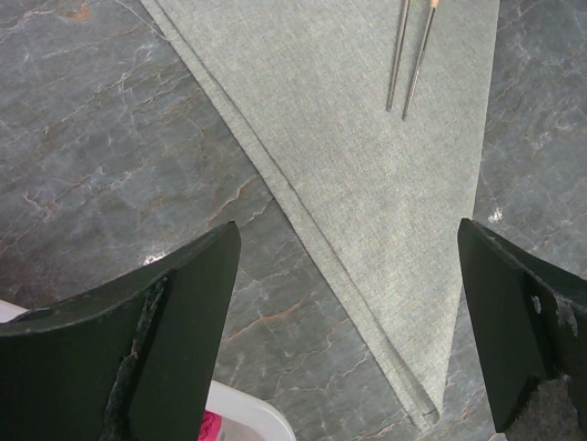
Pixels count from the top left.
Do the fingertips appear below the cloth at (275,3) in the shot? yes
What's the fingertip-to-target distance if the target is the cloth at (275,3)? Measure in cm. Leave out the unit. 26.6
